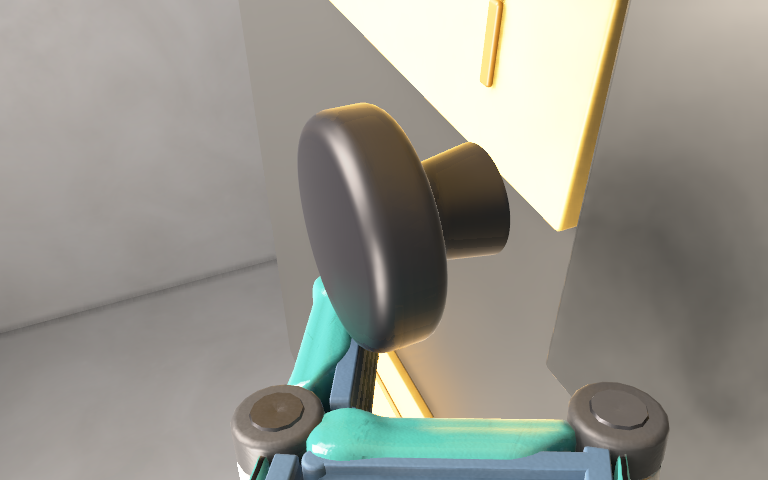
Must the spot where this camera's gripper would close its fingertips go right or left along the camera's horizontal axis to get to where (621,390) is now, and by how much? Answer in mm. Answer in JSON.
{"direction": "right", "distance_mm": 36}

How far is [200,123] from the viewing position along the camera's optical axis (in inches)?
87.84

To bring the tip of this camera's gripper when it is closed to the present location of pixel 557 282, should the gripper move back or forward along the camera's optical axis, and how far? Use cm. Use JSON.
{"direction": "forward", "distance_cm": 9.6}

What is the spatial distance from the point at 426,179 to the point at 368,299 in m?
0.021

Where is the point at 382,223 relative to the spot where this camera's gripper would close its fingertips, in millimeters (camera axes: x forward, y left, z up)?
(-43, 3, 26)

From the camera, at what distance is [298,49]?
483mm

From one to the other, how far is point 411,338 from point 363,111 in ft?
0.124

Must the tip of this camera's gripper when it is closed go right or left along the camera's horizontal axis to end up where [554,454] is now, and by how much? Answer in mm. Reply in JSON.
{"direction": "right", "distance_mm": 22}

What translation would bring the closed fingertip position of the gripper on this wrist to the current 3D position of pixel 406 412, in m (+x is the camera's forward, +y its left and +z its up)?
(0.298, -0.013, -0.095)

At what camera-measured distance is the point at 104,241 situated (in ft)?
7.691

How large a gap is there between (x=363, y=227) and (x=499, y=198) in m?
0.029

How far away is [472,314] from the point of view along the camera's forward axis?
1.011ft

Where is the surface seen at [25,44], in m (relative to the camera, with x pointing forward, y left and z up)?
(1.870, 1.068, 0.582)

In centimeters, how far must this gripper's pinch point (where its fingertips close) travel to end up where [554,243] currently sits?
11.1

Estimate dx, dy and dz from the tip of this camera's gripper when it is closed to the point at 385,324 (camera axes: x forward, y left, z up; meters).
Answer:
(-0.037, 0.002, 0.010)

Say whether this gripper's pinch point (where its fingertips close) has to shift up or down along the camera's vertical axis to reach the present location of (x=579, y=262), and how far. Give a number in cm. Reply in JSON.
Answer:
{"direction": "up", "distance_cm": 1.9}

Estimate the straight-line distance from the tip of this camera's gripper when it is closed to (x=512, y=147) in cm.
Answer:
10.8

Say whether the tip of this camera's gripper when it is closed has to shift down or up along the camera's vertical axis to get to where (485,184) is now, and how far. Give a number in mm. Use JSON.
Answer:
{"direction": "up", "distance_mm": 33}

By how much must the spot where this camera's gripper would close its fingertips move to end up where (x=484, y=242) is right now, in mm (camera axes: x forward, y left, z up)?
(-22, -16, 23)

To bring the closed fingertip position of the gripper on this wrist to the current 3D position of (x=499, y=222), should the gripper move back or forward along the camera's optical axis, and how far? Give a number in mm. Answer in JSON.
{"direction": "back", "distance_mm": 24}
